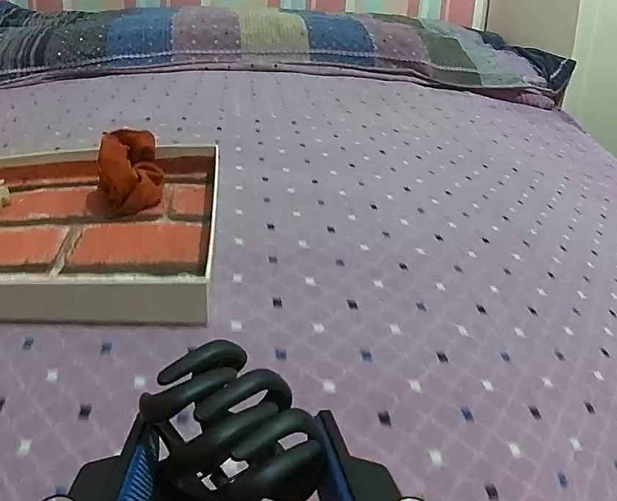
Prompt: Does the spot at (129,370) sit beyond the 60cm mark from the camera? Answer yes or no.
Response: No.

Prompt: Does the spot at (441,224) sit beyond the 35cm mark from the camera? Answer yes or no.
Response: Yes.

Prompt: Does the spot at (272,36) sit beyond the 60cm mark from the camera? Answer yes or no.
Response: Yes.

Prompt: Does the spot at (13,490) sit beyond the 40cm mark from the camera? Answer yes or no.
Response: No.

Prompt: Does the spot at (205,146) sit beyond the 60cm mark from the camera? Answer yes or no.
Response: No.

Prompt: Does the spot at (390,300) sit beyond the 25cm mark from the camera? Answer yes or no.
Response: Yes.

